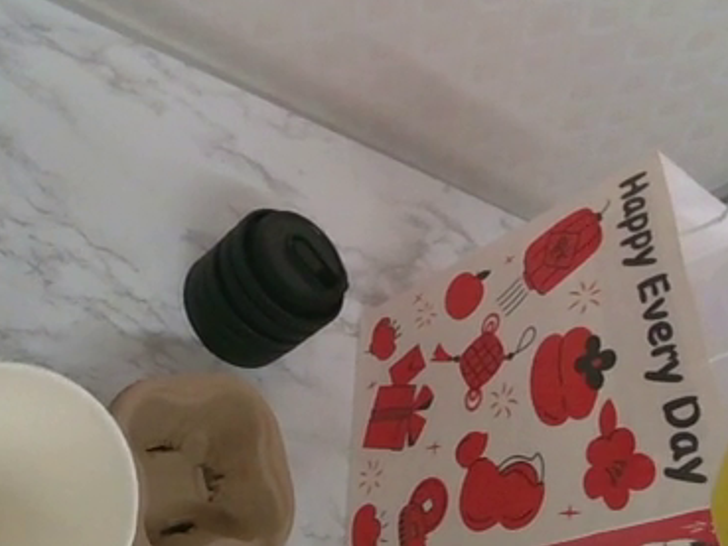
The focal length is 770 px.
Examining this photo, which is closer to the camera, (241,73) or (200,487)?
(200,487)

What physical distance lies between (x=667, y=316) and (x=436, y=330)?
0.178 meters

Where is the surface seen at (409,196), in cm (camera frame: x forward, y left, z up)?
(75.2, -4.4, 7.5)

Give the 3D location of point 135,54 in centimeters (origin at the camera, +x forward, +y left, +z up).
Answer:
(59.0, 18.0, 17.2)

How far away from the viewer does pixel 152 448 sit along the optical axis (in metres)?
0.436

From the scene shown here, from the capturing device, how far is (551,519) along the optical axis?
0.411m

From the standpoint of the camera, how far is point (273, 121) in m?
0.666

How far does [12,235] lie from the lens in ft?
1.495

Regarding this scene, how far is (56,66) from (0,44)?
40mm

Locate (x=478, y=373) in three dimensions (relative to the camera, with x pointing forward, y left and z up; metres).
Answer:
(0.496, -0.072, -0.063)

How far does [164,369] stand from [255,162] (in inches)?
8.27

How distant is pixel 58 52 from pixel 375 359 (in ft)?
1.067

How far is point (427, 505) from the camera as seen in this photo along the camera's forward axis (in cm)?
48.3

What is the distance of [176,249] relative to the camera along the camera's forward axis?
0.535 meters

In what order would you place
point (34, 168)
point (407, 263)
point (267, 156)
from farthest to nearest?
1. point (407, 263)
2. point (267, 156)
3. point (34, 168)

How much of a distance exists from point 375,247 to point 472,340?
193 mm

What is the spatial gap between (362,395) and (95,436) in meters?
0.318

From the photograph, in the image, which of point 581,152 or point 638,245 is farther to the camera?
point 581,152

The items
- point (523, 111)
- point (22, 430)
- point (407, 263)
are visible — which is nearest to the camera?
point (22, 430)

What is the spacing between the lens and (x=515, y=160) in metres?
0.823

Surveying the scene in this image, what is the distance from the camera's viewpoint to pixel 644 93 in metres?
0.745

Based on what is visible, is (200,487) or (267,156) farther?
(267,156)

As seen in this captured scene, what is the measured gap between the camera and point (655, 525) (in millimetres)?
376
